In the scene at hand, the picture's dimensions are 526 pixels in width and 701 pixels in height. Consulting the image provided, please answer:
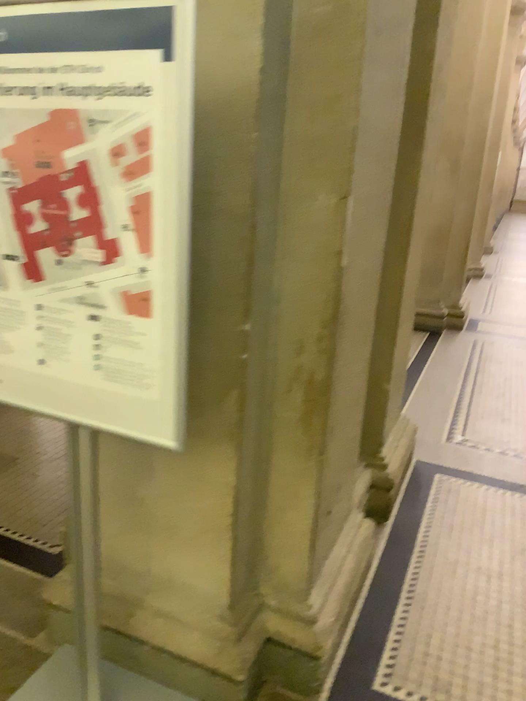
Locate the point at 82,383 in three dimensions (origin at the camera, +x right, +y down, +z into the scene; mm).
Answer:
(-395, 89, 1279)

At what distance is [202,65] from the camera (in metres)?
1.32

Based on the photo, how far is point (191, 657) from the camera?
1686 millimetres

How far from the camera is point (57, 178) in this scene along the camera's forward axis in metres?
1.18

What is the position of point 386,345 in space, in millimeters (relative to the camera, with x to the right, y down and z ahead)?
(557, 10, 2605)

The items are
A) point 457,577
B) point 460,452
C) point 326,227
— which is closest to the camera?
point 326,227

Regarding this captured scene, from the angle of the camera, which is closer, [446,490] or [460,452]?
[446,490]

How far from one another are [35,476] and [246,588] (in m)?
1.54

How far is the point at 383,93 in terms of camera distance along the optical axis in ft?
5.18

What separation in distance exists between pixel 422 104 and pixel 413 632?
195cm

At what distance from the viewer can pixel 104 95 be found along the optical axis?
108 centimetres

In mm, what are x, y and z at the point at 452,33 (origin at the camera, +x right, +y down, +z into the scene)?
(840, -1369, 2568)

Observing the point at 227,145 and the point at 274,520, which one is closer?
the point at 227,145

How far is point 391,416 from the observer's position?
9.53 ft

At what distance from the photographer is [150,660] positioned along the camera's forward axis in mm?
1762

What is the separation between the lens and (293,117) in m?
1.45

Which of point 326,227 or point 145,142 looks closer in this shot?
point 145,142

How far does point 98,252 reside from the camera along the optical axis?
1.17 m

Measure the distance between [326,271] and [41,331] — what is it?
2.35 ft

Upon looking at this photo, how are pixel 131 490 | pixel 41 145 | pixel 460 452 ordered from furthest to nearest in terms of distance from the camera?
1. pixel 460 452
2. pixel 131 490
3. pixel 41 145

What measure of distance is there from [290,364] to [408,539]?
136 centimetres

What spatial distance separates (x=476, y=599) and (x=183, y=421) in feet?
4.74

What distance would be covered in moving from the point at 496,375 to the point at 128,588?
12.6ft
